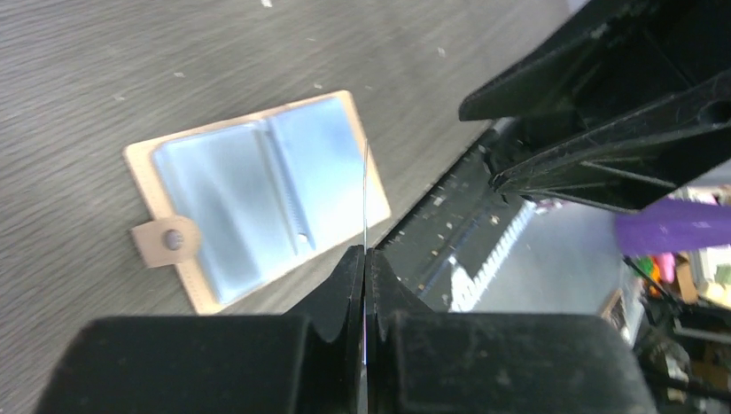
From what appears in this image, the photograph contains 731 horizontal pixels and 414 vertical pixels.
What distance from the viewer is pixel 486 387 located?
0.098ft

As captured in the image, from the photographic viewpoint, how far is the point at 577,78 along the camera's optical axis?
0.187 meters

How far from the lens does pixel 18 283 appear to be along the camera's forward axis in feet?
0.560

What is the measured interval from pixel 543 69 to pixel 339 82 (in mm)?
157

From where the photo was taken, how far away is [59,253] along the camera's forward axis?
180 millimetres

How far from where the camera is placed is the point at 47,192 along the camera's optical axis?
0.178m

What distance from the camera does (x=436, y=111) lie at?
365 millimetres

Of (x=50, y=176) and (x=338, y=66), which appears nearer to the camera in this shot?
(x=50, y=176)

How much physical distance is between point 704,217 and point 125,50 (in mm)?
798

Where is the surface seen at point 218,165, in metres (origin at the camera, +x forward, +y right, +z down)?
(0.226, -0.086, -0.025)

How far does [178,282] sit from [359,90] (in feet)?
0.619

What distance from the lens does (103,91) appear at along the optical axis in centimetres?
19.2

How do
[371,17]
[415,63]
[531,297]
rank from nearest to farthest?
[371,17]
[415,63]
[531,297]

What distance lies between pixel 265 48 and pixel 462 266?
266mm

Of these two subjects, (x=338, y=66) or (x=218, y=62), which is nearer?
(x=218, y=62)

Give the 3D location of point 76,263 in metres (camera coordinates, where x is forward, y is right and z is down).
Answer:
(0.184, -0.139, 0.027)

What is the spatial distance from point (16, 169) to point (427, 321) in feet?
0.701

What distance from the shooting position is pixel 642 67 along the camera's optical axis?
17.6 cm

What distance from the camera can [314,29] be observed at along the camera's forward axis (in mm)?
275

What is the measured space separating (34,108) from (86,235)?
62 mm

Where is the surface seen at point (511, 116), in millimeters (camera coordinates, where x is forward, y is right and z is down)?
(201, 77, -48)

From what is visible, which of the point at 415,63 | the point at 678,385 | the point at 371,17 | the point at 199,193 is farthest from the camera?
the point at 678,385

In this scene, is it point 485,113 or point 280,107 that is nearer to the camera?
point 485,113
